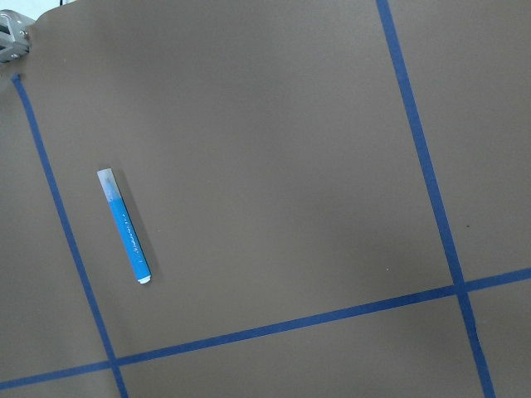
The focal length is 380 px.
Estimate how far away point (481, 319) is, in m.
0.368
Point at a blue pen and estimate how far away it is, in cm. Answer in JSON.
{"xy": [105, 176], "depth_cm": 42.3}
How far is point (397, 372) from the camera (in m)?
0.389
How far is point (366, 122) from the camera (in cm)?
37.1
